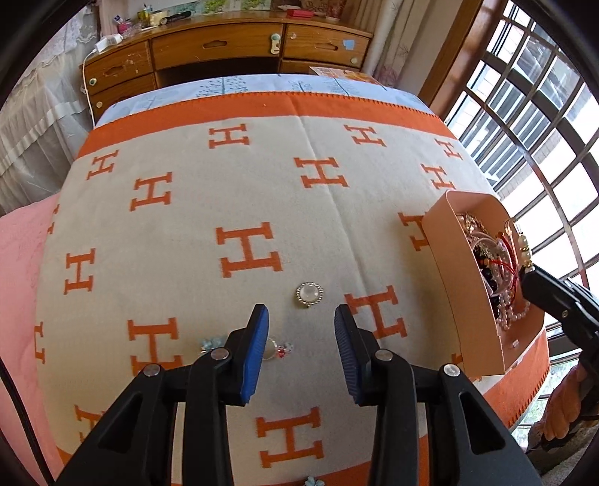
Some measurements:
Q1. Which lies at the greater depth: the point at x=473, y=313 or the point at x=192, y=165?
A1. the point at x=192, y=165

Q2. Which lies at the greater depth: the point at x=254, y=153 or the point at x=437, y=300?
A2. the point at x=254, y=153

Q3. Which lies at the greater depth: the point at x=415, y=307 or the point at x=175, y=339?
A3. the point at x=415, y=307

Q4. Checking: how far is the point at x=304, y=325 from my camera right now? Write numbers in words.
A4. six inches

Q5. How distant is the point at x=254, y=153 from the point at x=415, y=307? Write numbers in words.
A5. nine inches

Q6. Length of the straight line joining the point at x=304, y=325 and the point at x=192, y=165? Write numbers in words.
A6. seven inches

